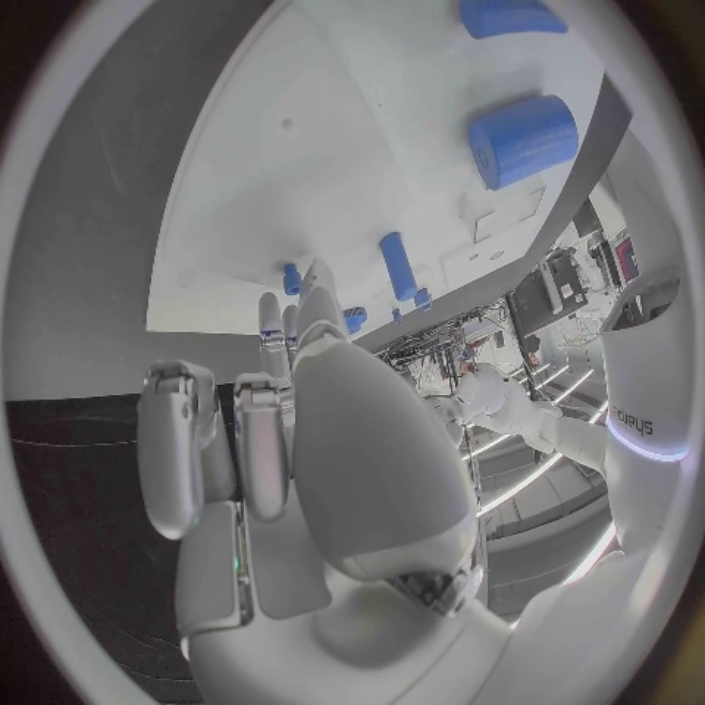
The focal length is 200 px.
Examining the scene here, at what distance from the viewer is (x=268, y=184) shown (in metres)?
0.080

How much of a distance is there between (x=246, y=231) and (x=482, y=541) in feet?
11.423

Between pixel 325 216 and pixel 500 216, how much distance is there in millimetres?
147

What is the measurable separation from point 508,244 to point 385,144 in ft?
0.788

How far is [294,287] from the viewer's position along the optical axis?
0.422 feet

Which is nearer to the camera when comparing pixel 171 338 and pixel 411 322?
pixel 171 338

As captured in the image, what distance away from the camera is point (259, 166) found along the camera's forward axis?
70 millimetres

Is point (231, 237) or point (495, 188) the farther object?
point (231, 237)

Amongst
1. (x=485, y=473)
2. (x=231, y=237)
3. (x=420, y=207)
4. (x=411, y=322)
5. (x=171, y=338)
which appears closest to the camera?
(x=231, y=237)

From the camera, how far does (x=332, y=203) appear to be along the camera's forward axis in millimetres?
106

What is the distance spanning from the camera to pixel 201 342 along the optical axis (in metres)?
0.223

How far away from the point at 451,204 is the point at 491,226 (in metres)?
0.046

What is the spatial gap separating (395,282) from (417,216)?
0.167 feet

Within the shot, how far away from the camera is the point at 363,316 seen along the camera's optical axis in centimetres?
29.0

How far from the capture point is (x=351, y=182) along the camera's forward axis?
96 mm

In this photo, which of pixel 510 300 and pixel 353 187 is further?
pixel 510 300

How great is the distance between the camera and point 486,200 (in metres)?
0.109

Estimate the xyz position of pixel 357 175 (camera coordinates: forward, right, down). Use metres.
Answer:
(0.092, 0.006, -0.077)

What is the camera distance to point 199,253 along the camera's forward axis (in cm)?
9.8

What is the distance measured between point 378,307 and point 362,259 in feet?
0.464

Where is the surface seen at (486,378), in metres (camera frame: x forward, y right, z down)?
(0.340, 0.285, 0.042)

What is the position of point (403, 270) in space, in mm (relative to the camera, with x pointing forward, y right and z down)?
(128, 39, -45)

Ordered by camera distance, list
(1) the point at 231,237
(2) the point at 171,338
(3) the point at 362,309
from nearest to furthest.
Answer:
(1) the point at 231,237, (2) the point at 171,338, (3) the point at 362,309
